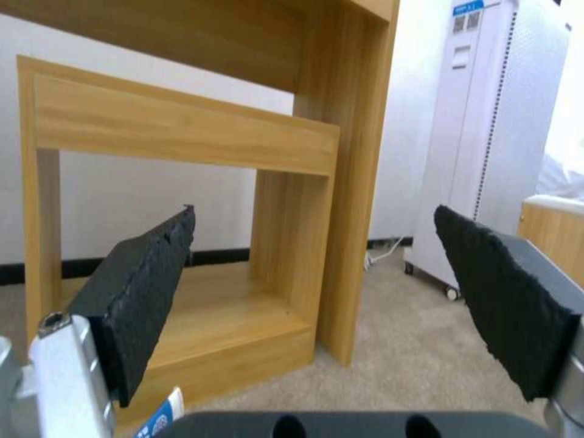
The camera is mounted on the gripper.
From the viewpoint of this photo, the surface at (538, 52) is 116 cm away.
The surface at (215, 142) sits 52 cm from the camera.
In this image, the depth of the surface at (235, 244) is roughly 127 cm.
